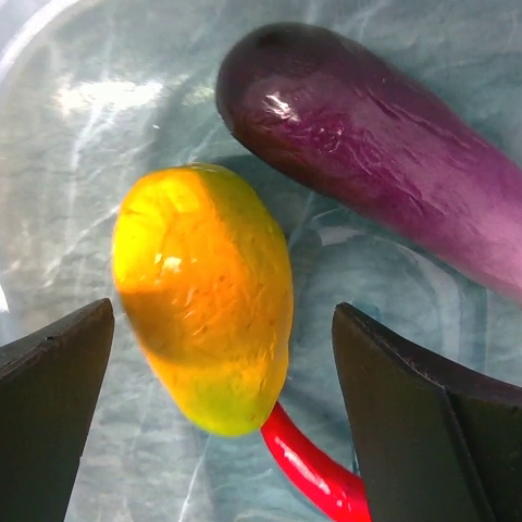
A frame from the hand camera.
Prompt: The yellow fruit near x=194, y=272 — real length? Report lengths in inches.
Response: 3.6

Prompt: how far the teal tray near x=9, y=131 from the yellow fruit near x=194, y=272
Report lengths in inches.
Response: 5.3

Prompt: Out of the chili near x=313, y=473 and the yellow fruit near x=194, y=272, which is closer in?
Response: yellow fruit

Prompt: What's the distance from my viewpoint to the eggplant near x=389, y=141? Report lengths in inches.
Response: 4.7

Prompt: Teleop here, how wide is the yellow fruit near x=194, y=272 so I can set the jaws? Report lengths in inches.
Response: 2.2

Prompt: I need the actual distance from the eggplant near x=389, y=141 to the chili near x=313, y=473, not the on-screen one. Report lengths in inches.
Response: 5.6

Prompt: How far away does the teal tray near x=9, y=131 sit from the point where this was shot? Report lengths in inches.
Response: 7.8

